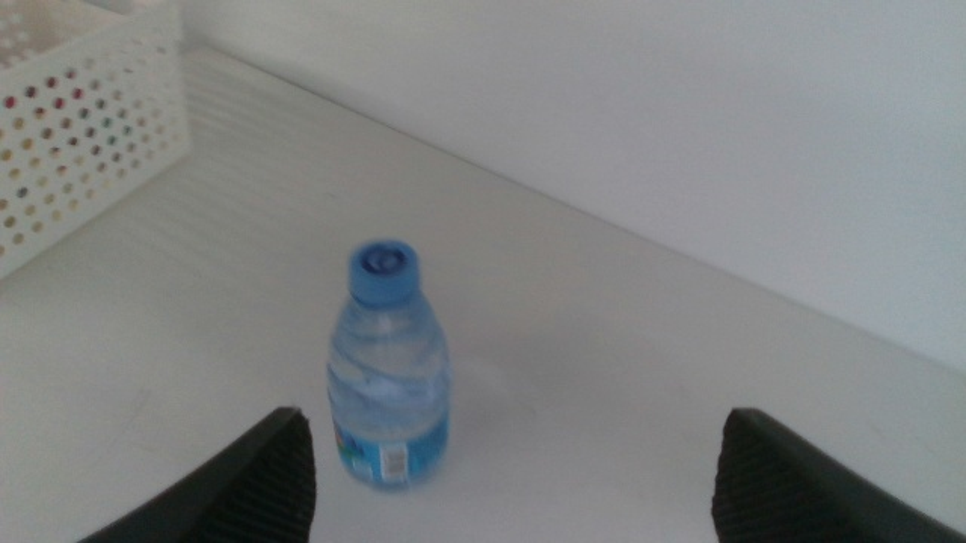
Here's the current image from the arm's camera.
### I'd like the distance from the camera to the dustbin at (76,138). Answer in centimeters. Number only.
49.4

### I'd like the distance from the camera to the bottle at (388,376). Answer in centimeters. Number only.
32.0

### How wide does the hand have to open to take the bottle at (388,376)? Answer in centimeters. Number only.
6.0

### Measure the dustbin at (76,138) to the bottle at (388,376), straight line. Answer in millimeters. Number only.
337

